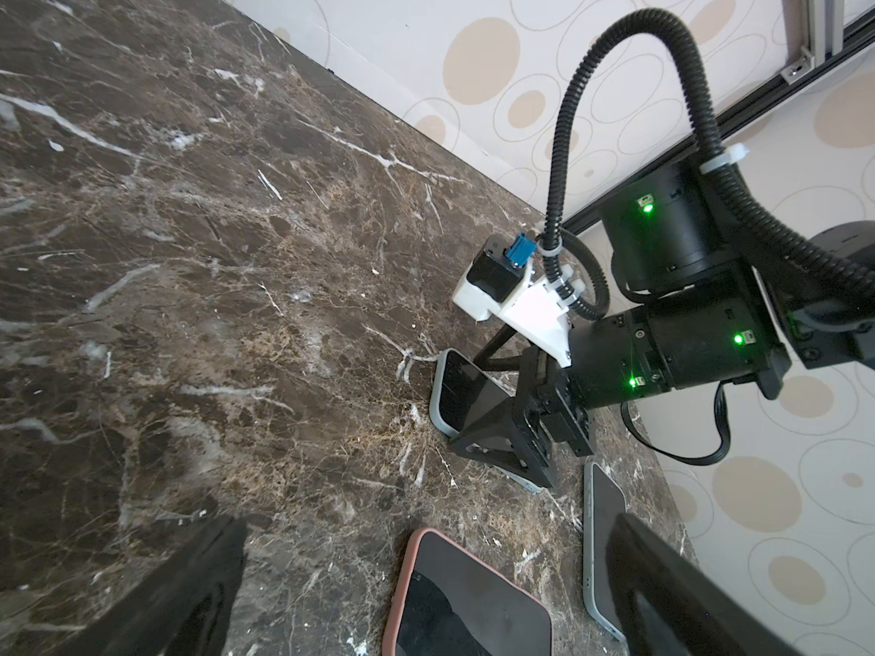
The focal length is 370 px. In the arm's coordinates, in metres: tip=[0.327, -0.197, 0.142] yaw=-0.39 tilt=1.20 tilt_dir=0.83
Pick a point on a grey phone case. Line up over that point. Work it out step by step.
Grey phone case: at (589, 488)
Where the gripper would land: (233, 570)
Offset right in the picture ≈ 0.359 m
Offset up in the picture ≈ 0.082 m
Picture right, in the arm's axes = (cos(yaw), sin(yaw)) = (cos(-0.39), sin(-0.39)) = (0.925, -0.380)
Picture up, in the arm's axes = (-sin(yaw), cos(yaw)) = (0.380, 0.925)
Move = offset right × picture right + offset up × picture up = 0.359 × (0.925, -0.380) + 0.082 × (0.380, 0.925) = (0.363, -0.061) m
Goal = tip + move = (0.327, -0.197) + (0.363, -0.061) = (0.690, -0.258) m
Distance to move = √(0.363² + (-0.061)²) = 0.368 m
Already lined up (within 0.02 m)? 0.368 ≥ 0.02, so no
